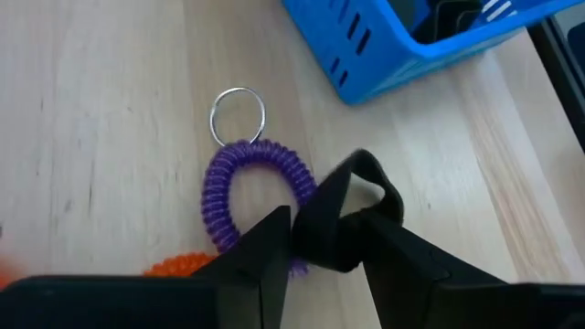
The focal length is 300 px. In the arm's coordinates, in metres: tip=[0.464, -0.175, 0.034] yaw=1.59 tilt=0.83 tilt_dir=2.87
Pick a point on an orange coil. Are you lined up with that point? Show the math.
Orange coil: at (178, 266)
Spot straight below the gripper: (321, 222)
Offset right in the picture ≈ -0.049 m
Offset up in the picture ≈ -0.014 m
Picture right, in the arm's axes = (cos(yaw), sin(yaw)) = (cos(1.59), sin(1.59)) = (-0.019, 1.000)
Picture up, in the arm's axes = (-sin(yaw), cos(yaw)) = (-1.000, -0.019)
Move = offset right × picture right + offset up × picture up = -0.049 × (-0.019, 1.000) + (-0.014) × (-1.000, -0.019) = (0.015, -0.049) m
New position = tip + move = (0.464, -0.175) + (0.015, -0.049) = (0.479, -0.224) m
Distance to move = √(0.015² + (-0.049)²) = 0.051 m
Lined up (within 0.02 m)? 0.051 ≥ 0.02, so no
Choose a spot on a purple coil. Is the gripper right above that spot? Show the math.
Purple coil: at (297, 175)
Spot straight below the gripper: (321, 222)
Offset right in the picture ≈ -0.002 m
Offset up in the picture ≈ 0.027 m
Picture right, in the arm's axes = (cos(yaw), sin(yaw)) = (cos(1.59), sin(1.59)) = (-0.019, 1.000)
Picture up, in the arm's axes = (-sin(yaw), cos(yaw)) = (-1.000, -0.019)
Move = offset right × picture right + offset up × picture up = -0.002 × (-0.019, 1.000) + 0.027 × (-1.000, -0.019) = (-0.027, -0.003) m
New position = tip + move = (0.464, -0.175) + (-0.027, -0.003) = (0.437, -0.178) m
Distance to move = √((-0.027)² + (-0.003)²) = 0.027 m
Lined up (within 0.02 m)? 0.027 ≥ 0.02, so no
